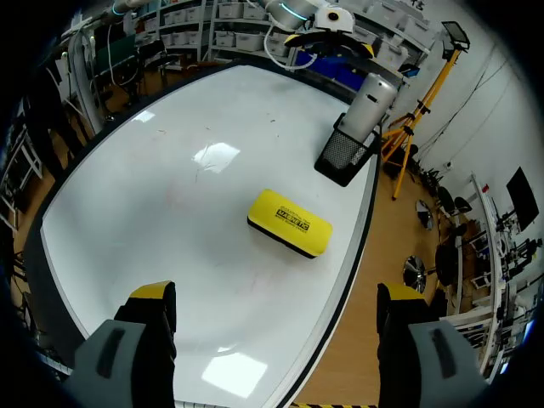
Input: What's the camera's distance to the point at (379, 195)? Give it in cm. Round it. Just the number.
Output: 146
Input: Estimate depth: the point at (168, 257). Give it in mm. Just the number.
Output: 196
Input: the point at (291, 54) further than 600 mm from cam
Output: Yes.
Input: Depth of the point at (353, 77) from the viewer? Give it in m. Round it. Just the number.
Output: 1.24
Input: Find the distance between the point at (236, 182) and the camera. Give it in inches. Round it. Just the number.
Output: 11
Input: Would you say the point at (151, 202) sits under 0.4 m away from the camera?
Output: Yes.
